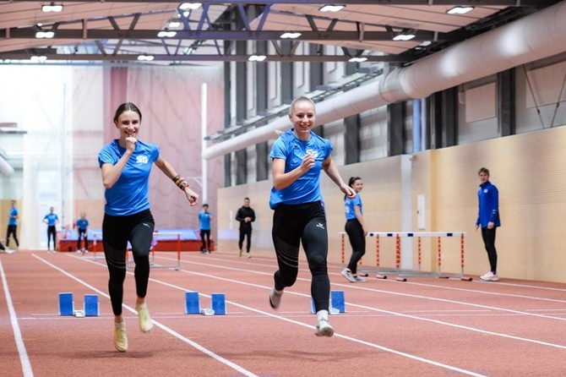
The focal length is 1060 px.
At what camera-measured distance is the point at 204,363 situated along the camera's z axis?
754cm

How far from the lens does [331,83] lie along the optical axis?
3256 centimetres

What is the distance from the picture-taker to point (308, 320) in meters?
11.2

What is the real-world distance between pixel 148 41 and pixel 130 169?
4159 centimetres

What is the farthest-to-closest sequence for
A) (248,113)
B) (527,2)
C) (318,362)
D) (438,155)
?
(248,113)
(438,155)
(527,2)
(318,362)

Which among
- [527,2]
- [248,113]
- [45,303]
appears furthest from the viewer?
[248,113]

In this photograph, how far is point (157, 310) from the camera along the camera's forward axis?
12.6m

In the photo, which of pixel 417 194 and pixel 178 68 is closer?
pixel 417 194

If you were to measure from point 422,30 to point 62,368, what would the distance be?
700 inches

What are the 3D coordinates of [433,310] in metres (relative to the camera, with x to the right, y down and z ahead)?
(1.80, 1.46, 12.71)

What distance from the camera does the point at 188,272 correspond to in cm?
2405

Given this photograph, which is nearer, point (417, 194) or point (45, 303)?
point (45, 303)

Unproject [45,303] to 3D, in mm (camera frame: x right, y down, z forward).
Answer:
(-3068, 1488, 13727)

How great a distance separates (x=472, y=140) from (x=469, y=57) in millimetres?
3451

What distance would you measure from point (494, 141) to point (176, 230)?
1212 inches

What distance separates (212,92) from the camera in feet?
175

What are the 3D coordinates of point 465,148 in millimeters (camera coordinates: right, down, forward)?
(3970, -875, 23203)

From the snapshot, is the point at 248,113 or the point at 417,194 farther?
the point at 248,113

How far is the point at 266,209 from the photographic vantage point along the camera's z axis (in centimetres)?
3859

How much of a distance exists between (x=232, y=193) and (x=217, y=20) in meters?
7.83

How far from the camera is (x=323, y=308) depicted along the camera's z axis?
7.91 metres

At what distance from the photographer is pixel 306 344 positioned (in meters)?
8.85

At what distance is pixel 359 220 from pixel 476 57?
464 centimetres
